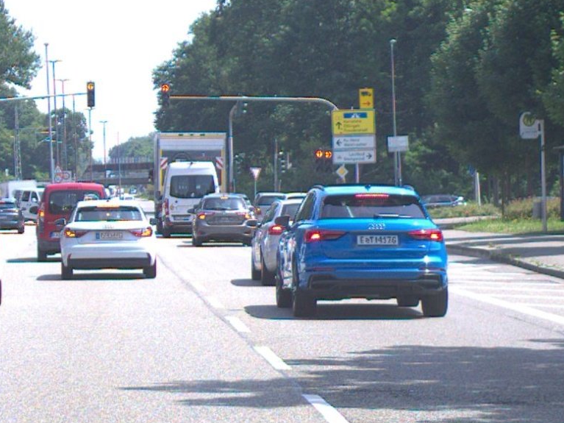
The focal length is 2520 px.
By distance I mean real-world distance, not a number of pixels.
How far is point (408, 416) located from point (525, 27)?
54455 millimetres

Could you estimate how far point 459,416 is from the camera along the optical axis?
17.1m

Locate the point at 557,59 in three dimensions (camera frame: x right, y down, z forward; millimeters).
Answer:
(7533, -4114, 69526)

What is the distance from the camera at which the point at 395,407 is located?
17.8m

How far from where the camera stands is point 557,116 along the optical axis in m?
70.5

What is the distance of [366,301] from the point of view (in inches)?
1171

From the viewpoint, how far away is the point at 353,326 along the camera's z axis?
2805cm

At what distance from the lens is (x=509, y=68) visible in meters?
70.9

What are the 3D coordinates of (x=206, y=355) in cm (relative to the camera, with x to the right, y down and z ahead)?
(-69, 131, 2313)

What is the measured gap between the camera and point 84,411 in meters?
17.1

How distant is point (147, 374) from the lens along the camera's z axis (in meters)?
20.5

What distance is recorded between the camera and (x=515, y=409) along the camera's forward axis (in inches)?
702

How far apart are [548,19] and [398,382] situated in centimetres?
5040

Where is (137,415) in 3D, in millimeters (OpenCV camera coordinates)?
(-959, 1347, 16725)
